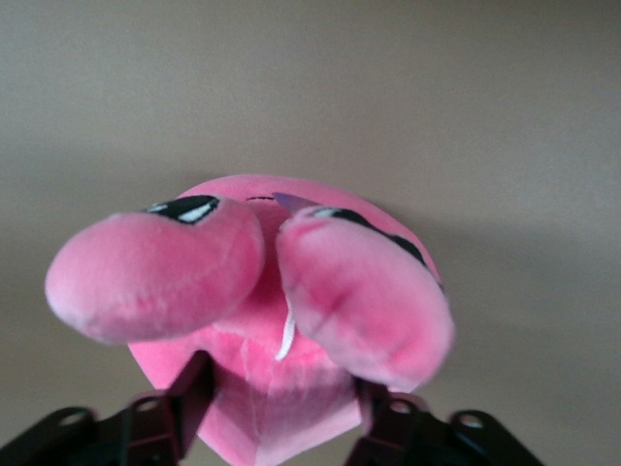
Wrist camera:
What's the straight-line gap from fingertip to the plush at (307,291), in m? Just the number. 0.089
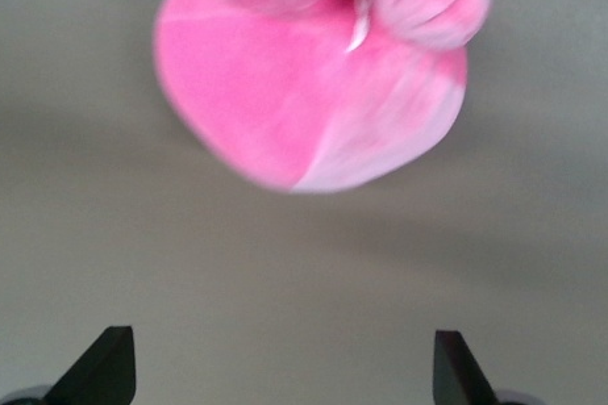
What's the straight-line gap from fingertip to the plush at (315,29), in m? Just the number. 0.127
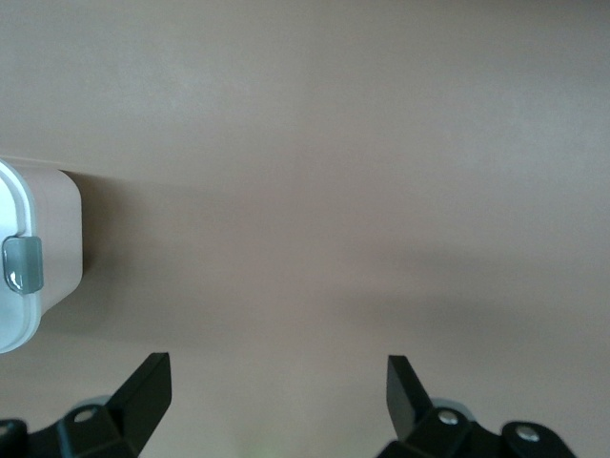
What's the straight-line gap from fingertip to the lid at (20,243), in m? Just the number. 0.396
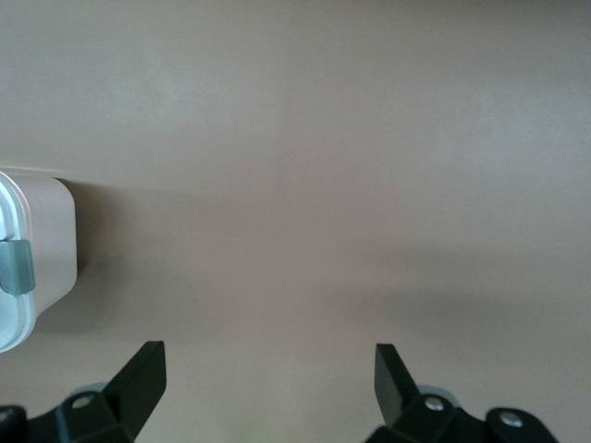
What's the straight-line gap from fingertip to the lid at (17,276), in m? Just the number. 0.415
